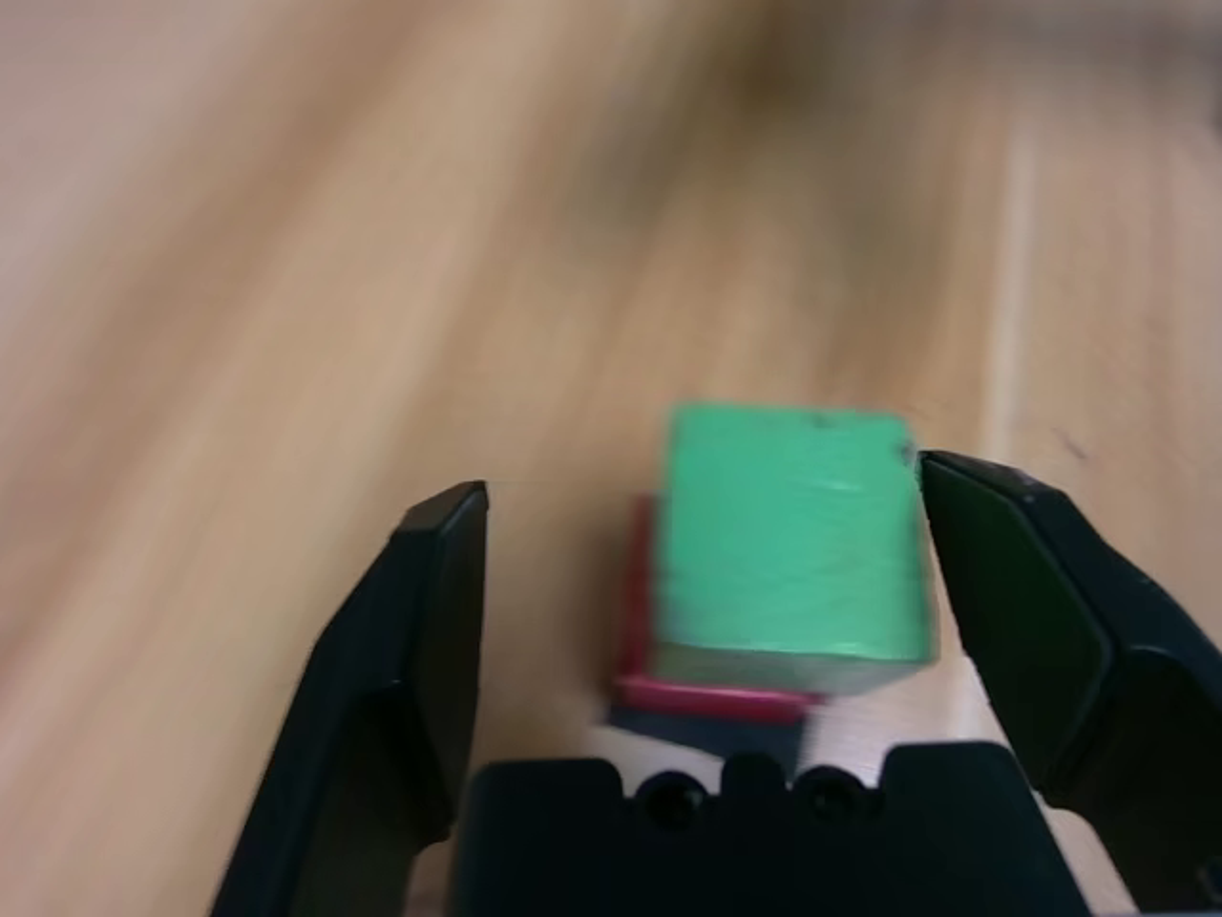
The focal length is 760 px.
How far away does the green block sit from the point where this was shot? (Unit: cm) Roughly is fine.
Roughly 11 cm.
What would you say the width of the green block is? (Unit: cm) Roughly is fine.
Maybe 4 cm.
